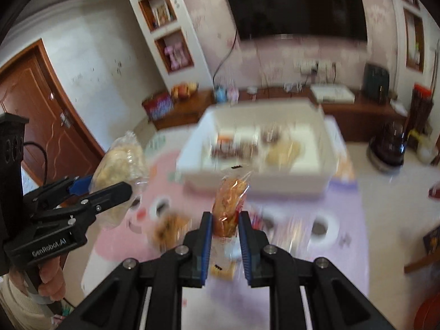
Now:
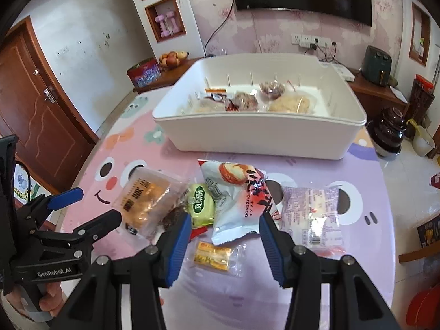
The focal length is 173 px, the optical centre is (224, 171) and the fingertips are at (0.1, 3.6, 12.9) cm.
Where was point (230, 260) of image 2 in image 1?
[235, 274]
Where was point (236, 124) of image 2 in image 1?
[241, 176]
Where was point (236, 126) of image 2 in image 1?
[241, 178]
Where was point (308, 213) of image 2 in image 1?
[288, 242]
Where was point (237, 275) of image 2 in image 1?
[240, 286]
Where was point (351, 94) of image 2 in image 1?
[332, 143]
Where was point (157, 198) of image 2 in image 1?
[182, 230]
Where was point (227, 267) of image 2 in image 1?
[233, 279]
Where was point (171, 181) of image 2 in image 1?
[192, 218]
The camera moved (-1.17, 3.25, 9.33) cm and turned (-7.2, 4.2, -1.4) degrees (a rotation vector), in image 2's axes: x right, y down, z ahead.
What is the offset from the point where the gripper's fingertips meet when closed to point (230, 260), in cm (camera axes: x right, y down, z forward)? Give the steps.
In image 1: (235, 274)
Lens distortion: too large to triangulate
Estimated depth ≈ 17.8 cm
Right of the camera ≈ 0.6 cm
Down from the camera ≈ 10.0 cm
From the fingertips = (right, down, depth) − fingertips = (0.6, 10.0, 17.8) − (0.1, 3.6, 12.9) = (0.5, 6.4, 4.9) cm
If I closed now, would that point be between the fingertips? no
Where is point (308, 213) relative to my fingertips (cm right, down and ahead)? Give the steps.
In image 1: (288, 242)
Lens distortion: large, but it mostly cancels out here
With the camera's turn undone = (288, 242) rotated by (7.2, -4.2, 1.4) degrees = (270, 218)
Disparity in x = 270 − 308 = -38 px
Pixels from centre = 270 − 224 = 46 px
Depth = (focal length × move right − pixels from centre × move ahead) / disparity = (173 × (-1.17) − 46 × 9.33) / (-38) = (-202.41 − 429.18) / (-38) = -631.59 / (-38) = 16.6 cm
Right of the camera ≈ 8.9 cm
Down from the camera ≈ 4.4 cm
From the fingertips = (right, down, depth) − fingertips = (8.9, 4.4, 16.6) − (0.1, 3.6, 12.9) = (8.8, 0.8, 3.7) cm
If I closed now, would that point be between the fingertips? no
